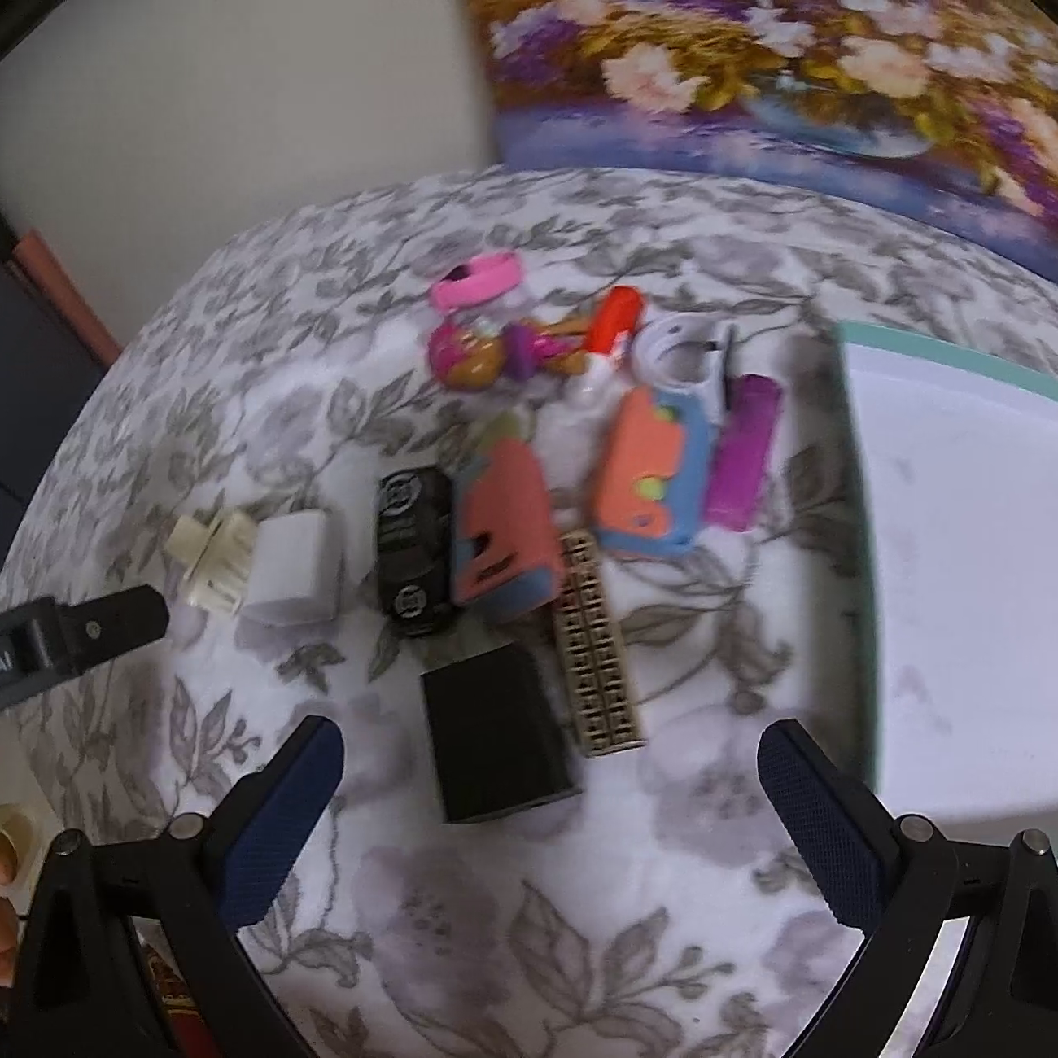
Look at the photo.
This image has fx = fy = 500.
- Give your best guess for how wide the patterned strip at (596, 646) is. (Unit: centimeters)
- 2.2 cm
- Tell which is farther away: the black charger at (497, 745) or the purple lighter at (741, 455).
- the purple lighter
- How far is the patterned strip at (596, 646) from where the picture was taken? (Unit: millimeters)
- 163 mm
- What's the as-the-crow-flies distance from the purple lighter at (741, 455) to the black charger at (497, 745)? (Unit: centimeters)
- 14.3 cm
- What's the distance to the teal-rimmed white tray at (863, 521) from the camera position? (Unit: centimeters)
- 15.4 cm
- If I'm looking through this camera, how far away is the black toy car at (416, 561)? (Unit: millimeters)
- 182 mm
